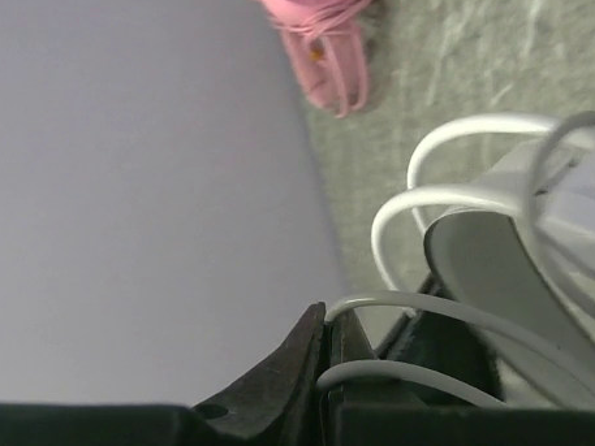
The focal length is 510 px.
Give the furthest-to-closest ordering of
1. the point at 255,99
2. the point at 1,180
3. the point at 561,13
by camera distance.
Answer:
the point at 255,99 → the point at 1,180 → the point at 561,13

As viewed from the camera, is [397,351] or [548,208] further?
[397,351]

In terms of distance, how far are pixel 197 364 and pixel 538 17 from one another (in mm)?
625

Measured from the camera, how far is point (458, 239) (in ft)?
0.73

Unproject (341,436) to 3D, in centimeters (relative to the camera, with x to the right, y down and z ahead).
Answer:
(0.3, 1.4, 3.3)

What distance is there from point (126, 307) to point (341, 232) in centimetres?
32.2

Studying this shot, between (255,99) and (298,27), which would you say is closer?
(298,27)

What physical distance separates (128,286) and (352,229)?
1.041ft

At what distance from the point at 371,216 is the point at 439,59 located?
0.854 feet

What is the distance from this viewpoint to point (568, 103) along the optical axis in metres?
0.33

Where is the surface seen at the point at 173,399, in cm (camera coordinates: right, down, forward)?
(-17.8, 25.7, 74.7)

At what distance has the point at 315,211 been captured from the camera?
79.3 cm

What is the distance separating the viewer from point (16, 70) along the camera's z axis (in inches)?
25.73

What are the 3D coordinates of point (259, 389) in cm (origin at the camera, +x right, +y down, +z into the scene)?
(-0.6, 2.8, 8.5)

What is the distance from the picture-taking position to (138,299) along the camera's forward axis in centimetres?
72.0

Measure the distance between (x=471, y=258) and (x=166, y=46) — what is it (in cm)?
59.4

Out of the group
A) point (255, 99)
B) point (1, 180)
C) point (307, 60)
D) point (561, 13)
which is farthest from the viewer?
point (255, 99)

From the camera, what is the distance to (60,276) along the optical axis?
2.252 feet

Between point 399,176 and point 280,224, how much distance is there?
259 millimetres

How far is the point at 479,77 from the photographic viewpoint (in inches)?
15.78

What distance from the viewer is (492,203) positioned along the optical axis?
0.14 meters

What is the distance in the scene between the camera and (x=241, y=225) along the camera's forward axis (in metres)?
0.76
